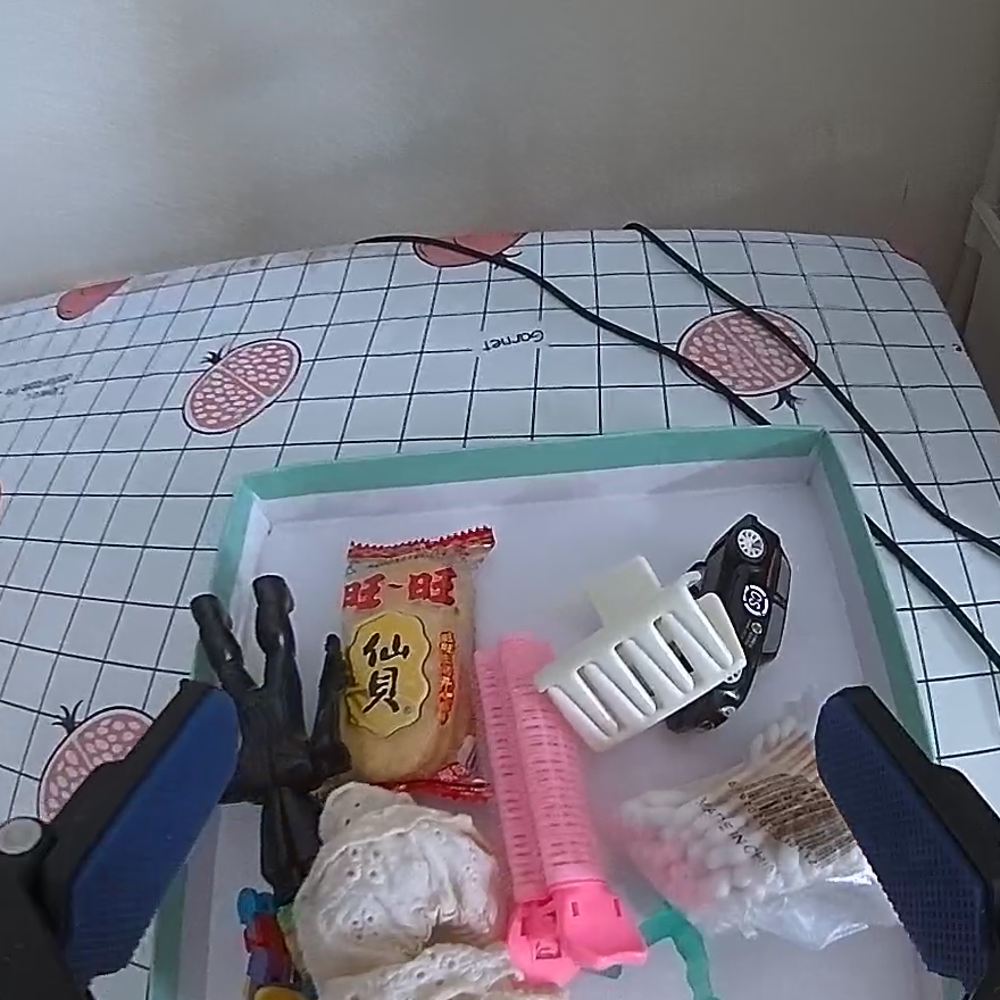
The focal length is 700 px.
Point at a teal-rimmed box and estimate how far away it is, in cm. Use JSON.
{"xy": [849, 523], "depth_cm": 22.9}
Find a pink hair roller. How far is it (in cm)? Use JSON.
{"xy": [535, 773], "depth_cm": 18.0}
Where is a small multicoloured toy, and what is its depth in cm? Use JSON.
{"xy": [271, 953], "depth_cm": 14.6}
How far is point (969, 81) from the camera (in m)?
0.33
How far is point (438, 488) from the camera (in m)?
0.27
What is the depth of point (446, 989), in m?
0.12
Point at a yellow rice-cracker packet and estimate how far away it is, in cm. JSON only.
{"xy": [413, 658], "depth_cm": 20.9}
